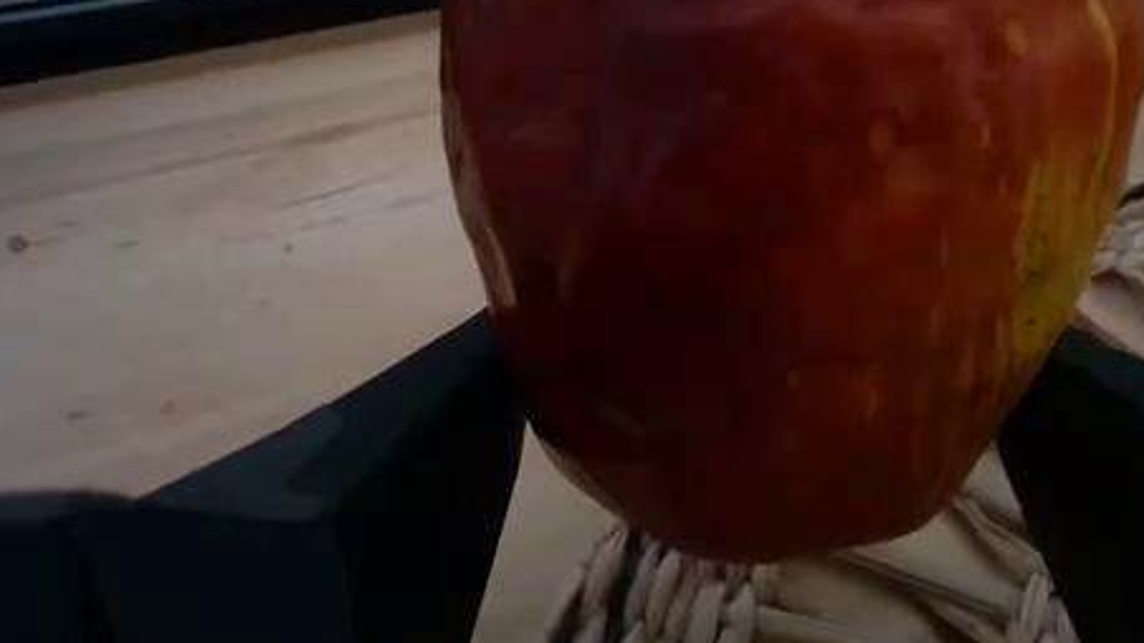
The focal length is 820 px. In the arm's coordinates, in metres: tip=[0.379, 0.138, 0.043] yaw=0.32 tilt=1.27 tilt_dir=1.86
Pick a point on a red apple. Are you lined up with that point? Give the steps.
Red apple: pixel (790, 145)
Going straight down, the gripper lands at: (767, 347)
Offset right in the image: about -0.006 m (measured parallel to the ground, though from here the point appears right of the landing spot)
Offset up in the image: about -0.024 m (measured parallel to the ground, though from here the point appears above the landing spot)
Image right, in the arm's axes = (cos(yaw), sin(yaw)) = (cos(0.32), sin(0.32)) = (0.949, 0.315)
Image up, in the arm's axes = (-sin(yaw), cos(yaw)) = (-0.315, 0.949)
Move = offset right * image right + offset up * image up = -0.006 * (0.949, 0.315) + (-0.024) * (-0.315, 0.949) = (0.002, -0.025) m
Target = tip + move = (0.379, 0.138) + (0.002, -0.025) = (0.381, 0.113) m
Distance to move = sqrt(0.002^2 + (-0.025)^2) = 0.025 m
Lined up (within 0.02 m)? 0.025 >= 0.02, so no
